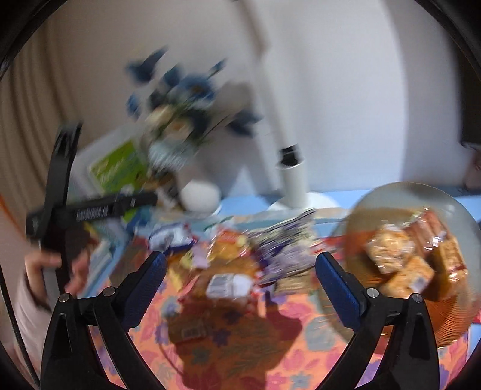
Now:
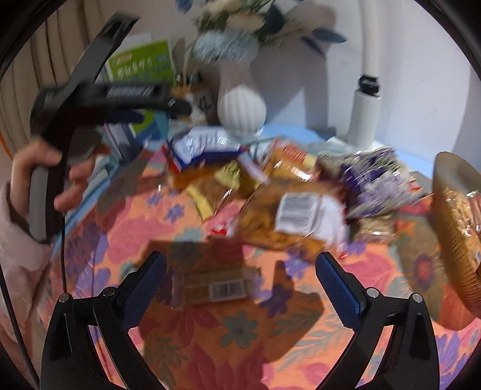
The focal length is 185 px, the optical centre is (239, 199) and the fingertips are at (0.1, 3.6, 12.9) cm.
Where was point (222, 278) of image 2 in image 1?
[188, 325]
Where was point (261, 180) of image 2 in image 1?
[204, 265]
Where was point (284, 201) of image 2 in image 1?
[213, 280]
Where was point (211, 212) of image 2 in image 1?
[181, 286]
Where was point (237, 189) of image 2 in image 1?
[195, 269]
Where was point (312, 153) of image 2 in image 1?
[244, 233]
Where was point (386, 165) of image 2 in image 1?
[290, 237]
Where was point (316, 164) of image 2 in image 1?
[247, 241]
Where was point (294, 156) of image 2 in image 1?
[228, 240]
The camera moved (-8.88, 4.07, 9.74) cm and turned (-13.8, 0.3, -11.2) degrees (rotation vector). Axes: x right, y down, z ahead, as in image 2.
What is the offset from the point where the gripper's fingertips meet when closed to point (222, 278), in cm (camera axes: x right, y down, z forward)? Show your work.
Same point in image 1: (188, 325)
Lens distortion: too large to triangulate
Estimated depth: about 16.0 cm
Right of the camera: about -1.5 cm
Down from the camera: about 7.4 cm
From the fingertips = (right, down, depth) - fingertips = (-1.5, 7.4, 16.0) - (0.1, 3.6, 12.9) = (-1.6, 3.8, 3.1) cm
Is that point where the fingertips would close? no
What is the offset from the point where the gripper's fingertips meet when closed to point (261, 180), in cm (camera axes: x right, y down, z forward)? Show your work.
Same point in image 1: (204, 265)
Lens distortion: small
With the camera's turn undone = (204, 265) rotated by (13.8, -0.3, 11.2) degrees = (197, 211)
Shift in x = 197 - 261 = -64 px
Pixels from centre = 197 - 239 = -42 px
Depth = (focal length * move right - pixels from centre * move ahead) / shift = (185 * (-8.88) - (-42) * 9.74) / (-64) = (-1642.8 - (-409.08)) / (-64) = -1233.72 / (-64) = 19.3 cm
Right of the camera = (x - centre x) * depth / focal length = (261 - 239) * 19.3 / 185 = 2.3 cm
Down from the camera = (y - centre y) * depth / focal length = (180 - 199) * 19.3 / 185 = -2.0 cm
From the fingertips = (right, down, depth) - fingertips = (2.3, -2.0, 19.3) - (0.1, 3.6, 12.9) = (2.2, -5.6, 6.4) cm
Is that point where the fingertips would close? no
